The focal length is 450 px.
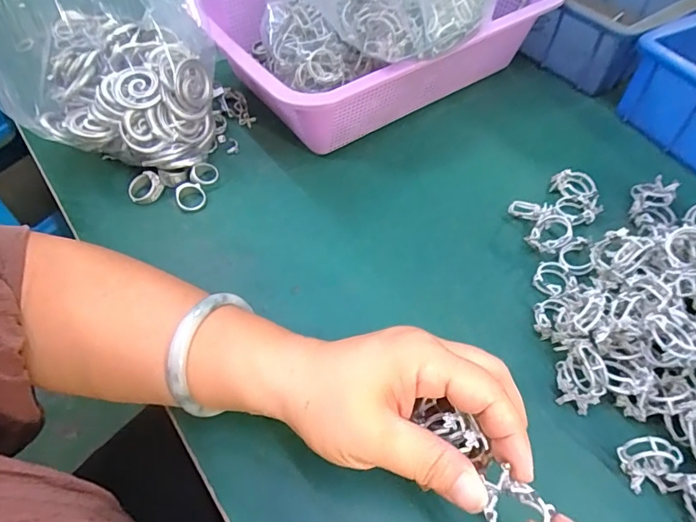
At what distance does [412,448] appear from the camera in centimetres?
19.4

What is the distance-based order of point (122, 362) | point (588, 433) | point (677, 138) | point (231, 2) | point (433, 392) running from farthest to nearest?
point (231, 2), point (677, 138), point (588, 433), point (122, 362), point (433, 392)

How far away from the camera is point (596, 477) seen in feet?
0.836

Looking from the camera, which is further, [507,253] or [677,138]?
[677,138]

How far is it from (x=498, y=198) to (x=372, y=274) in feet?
0.427

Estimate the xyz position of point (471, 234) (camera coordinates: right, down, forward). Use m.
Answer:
(0.097, -0.021, 0.360)

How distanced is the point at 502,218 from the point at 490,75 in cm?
19.2

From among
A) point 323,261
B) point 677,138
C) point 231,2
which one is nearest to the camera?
point 323,261

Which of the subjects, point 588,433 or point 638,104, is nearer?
point 588,433

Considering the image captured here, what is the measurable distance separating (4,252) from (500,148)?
378mm

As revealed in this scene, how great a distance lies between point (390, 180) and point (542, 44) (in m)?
0.232

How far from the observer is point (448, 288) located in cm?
33.0

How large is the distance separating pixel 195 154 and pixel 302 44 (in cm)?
12.7

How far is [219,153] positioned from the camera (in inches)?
15.97

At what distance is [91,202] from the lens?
37.3cm

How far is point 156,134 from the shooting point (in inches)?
14.13

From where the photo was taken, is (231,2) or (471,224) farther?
(231,2)

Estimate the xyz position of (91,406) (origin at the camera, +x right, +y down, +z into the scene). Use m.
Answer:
(-0.224, 0.127, 0.392)

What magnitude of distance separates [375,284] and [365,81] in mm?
151

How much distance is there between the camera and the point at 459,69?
0.413 metres

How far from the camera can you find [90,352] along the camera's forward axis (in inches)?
9.44

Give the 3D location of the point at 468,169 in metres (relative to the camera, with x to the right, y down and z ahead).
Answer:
(0.105, -0.080, 0.398)

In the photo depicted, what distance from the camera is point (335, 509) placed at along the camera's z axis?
248 mm
